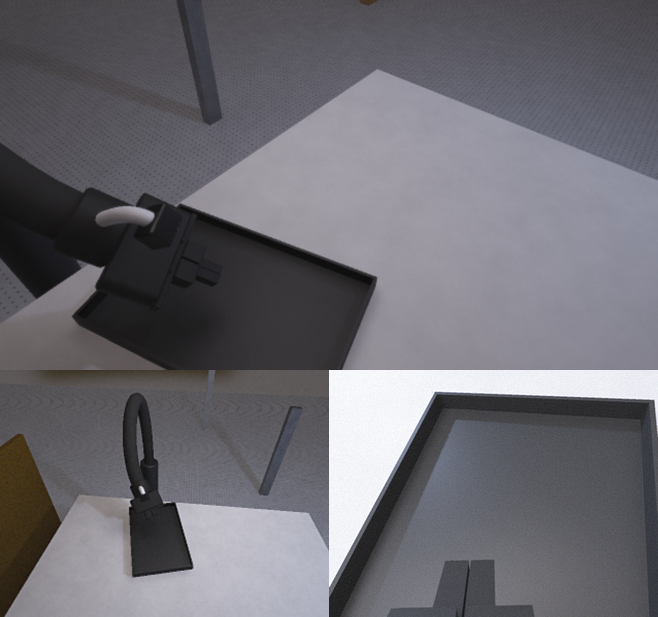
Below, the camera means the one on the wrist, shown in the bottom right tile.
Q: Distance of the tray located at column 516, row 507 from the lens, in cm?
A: 16.4 cm or so.
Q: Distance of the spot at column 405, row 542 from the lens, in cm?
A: 16.5 cm or so.
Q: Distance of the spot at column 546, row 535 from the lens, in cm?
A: 15.2 cm or so.
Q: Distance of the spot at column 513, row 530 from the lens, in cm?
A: 15.7 cm or so.
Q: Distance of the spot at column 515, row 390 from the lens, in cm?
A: 23.1 cm or so.
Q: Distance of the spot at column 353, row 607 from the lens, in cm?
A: 14.9 cm or so.
